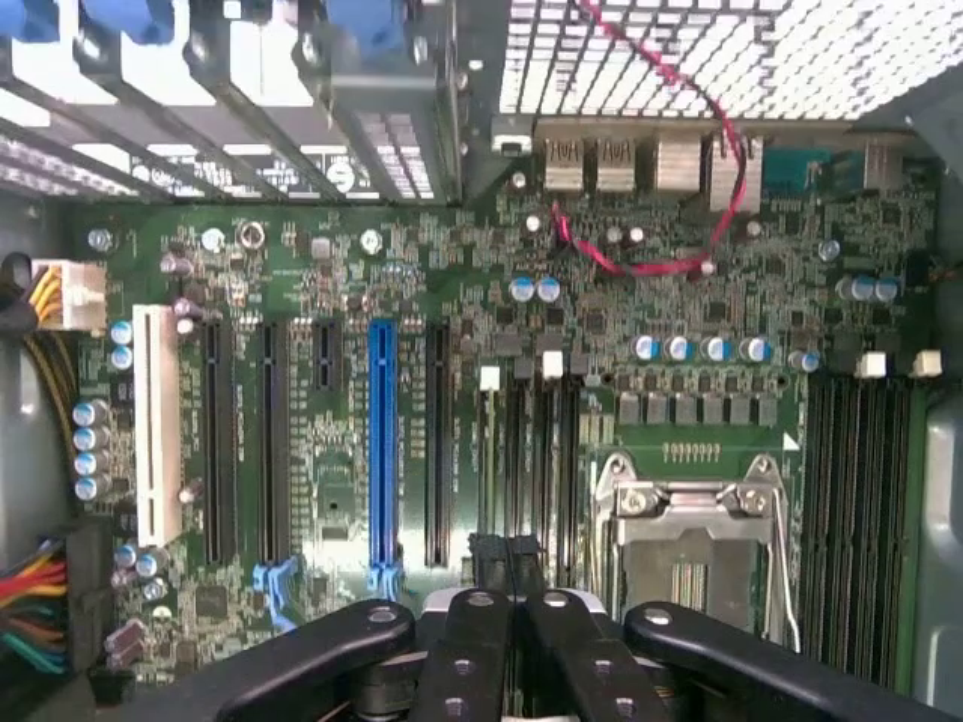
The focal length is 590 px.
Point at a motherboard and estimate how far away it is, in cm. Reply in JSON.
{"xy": [379, 384], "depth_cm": 21.4}
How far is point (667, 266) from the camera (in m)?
0.220
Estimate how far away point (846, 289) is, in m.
0.219
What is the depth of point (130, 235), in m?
0.217
